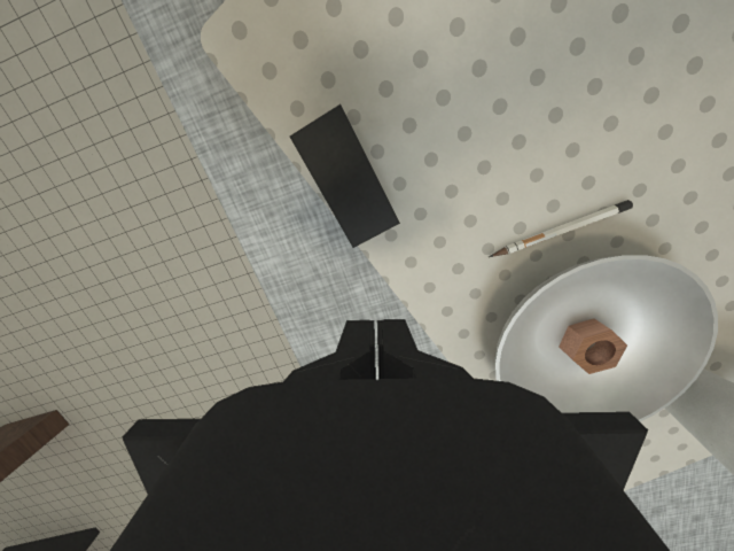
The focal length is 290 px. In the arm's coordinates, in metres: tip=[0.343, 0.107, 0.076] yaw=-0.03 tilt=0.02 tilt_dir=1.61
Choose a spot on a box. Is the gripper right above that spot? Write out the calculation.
Box: pixel (345, 176)
Spot straight below the gripper: (374, 253)
Gap right in the image ~ -0.017 m
Gap up in the image ~ 0.063 m
Image right, in the arm's axes = (cos(yaw), sin(yaw)) = (cos(-0.03), sin(-0.03)) = (1.000, -0.030)
Image up, in the arm's axes = (-sin(yaw), cos(yaw)) = (0.030, 1.000)
Move = gap right * image right + gap up * image up = -0.017 * (1.000, -0.030) + 0.063 * (0.030, 1.000) = (-0.015, 0.064) m
Target = tip + move = (0.343, 0.107) + (-0.015, 0.064) = (0.328, 0.171) m
Distance to move = sqrt((-0.015)**2 + 0.064**2) = 0.066 m
Lined up (within 0.02 m)? 0.066 >= 0.02, so no
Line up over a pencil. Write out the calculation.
Pencil: pixel (565, 227)
Spot straight below the gripper: (374, 253)
Gap right in the image ~ 0.150 m
Gap up in the image ~ 0.018 m
Image right, in the arm's axes = (cos(yaw), sin(yaw)) = (cos(-0.03), sin(-0.03)) = (1.000, -0.030)
Image up, in the arm's axes = (-sin(yaw), cos(yaw)) = (0.030, 1.000)
Move = gap right * image right + gap up * image up = 0.150 * (1.000, -0.030) + 0.018 * (0.030, 1.000) = (0.151, 0.013) m
Target = tip + move = (0.343, 0.107) + (0.151, 0.013) = (0.494, 0.120) m
Distance to move = sqrt(0.151**2 + 0.013**2) = 0.152 m
Lined up to begin with (within 0.02 m)? 0.152 >= 0.02, so no
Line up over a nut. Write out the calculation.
Nut: pixel (599, 351)
Spot straight below the gripper: (374, 253)
Gap right in the image ~ 0.197 m
Gap up in the image ~ -0.092 m
Image right, in the arm's axes = (cos(yaw), sin(yaw)) = (cos(-0.03), sin(-0.03)) = (1.000, -0.030)
Image up, in the arm's axes = (-sin(yaw), cos(yaw)) = (0.030, 1.000)
Move = gap right * image right + gap up * image up = 0.197 * (1.000, -0.030) + (-0.092) * (0.030, 1.000) = (0.194, -0.098) m
Target = tip + move = (0.343, 0.107) + (0.194, -0.098) = (0.537, 0.009) m
Distance to move = sqrt(0.194**2 + (-0.098)**2) = 0.217 m
Lined up to begin with (within 0.02 m)? 0.217 >= 0.02, so no
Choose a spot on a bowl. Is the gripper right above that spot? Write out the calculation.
Bowl: pixel (637, 310)
Spot straight below the gripper: (374, 253)
Gap right in the image ~ 0.224 m
Gap up in the image ~ -0.055 m
Image right, in the arm's axes = (cos(yaw), sin(yaw)) = (cos(-0.03), sin(-0.03)) = (1.000, -0.030)
Image up, in the arm's axes = (-sin(yaw), cos(yaw)) = (0.030, 1.000)
Move = gap right * image right + gap up * image up = 0.224 * (1.000, -0.030) + (-0.055) * (0.030, 1.000) = (0.222, -0.062) m
Target = tip + move = (0.343, 0.107) + (0.222, -0.062) = (0.565, 0.045) m
Distance to move = sqrt(0.222**2 + (-0.062)**2) = 0.230 m
Lined up (within 0.02 m)? 0.230 >= 0.02, so no
